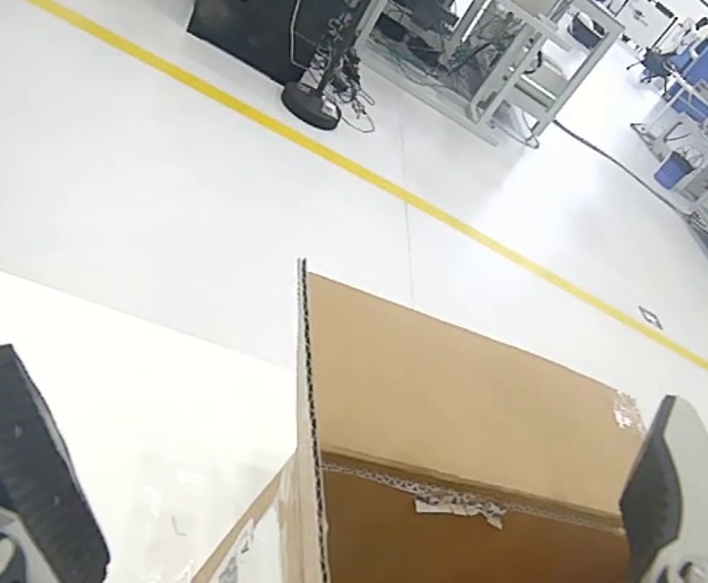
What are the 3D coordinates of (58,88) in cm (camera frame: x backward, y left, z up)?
(-184.5, 83.5, 57.0)

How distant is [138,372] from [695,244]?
16.240 ft

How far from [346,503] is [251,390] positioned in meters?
0.224

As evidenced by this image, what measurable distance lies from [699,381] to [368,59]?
2372 millimetres

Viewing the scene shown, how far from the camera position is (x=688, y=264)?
4171 mm

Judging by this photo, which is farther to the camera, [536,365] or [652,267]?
[652,267]

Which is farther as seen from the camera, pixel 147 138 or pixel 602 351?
pixel 602 351

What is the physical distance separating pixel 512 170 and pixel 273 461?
10.846 feet

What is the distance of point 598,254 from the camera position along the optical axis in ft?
11.041

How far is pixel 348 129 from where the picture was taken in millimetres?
2746

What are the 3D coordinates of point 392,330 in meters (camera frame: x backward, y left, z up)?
(-0.399, -0.024, -0.025)

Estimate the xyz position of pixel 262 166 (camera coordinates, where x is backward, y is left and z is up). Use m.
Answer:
(-2.150, 0.303, 0.410)

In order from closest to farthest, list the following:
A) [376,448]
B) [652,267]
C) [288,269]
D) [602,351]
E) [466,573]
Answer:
1. [376,448]
2. [466,573]
3. [288,269]
4. [602,351]
5. [652,267]

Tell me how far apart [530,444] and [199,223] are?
58.49 inches

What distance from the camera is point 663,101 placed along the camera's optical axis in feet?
19.887

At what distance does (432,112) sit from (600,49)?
120.4cm

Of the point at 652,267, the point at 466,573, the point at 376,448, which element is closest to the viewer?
the point at 376,448

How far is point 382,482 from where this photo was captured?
1.066 ft

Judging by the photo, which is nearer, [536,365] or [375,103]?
[536,365]

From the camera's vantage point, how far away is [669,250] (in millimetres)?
4163

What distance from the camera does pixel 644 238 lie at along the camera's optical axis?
404.2cm

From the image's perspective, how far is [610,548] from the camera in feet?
1.358

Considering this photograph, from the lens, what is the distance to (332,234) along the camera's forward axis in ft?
6.835
